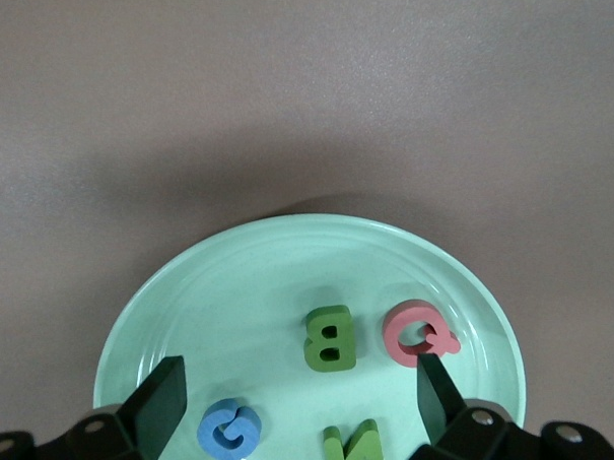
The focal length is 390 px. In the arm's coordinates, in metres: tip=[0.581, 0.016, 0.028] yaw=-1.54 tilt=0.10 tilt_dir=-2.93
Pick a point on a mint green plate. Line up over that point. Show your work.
Mint green plate: pixel (226, 307)
Where the gripper would land: (303, 329)
Offset right in the picture ≈ -0.037 m
Offset up in the picture ≈ 0.011 m
Picture right, in the arm's axes = (cos(yaw), sin(yaw)) = (cos(-1.54), sin(-1.54)) = (0.031, -1.000)
Picture up, in the arm's axes = (-sin(yaw), cos(yaw)) = (1.000, 0.031)
Move = offset right * picture right + offset up * picture up = -0.037 * (0.031, -1.000) + 0.011 * (1.000, 0.031) = (0.010, 0.037) m
Target = tip + move = (0.581, 0.016) + (0.010, 0.037) = (0.591, 0.053) m
Distance to move = sqrt(0.010^2 + 0.037^2) = 0.038 m
Already lined up (within 0.02 m)? 0.038 >= 0.02, so no
